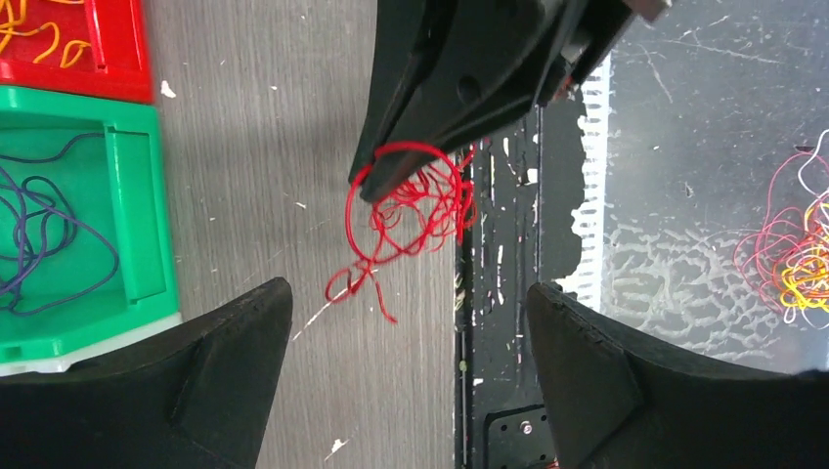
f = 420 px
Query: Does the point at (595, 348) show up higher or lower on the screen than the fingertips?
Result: Lower.
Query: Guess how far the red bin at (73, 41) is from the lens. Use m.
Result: About 0.215 m.
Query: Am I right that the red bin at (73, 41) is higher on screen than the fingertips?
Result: Yes.
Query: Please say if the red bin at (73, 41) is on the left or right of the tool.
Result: Left.
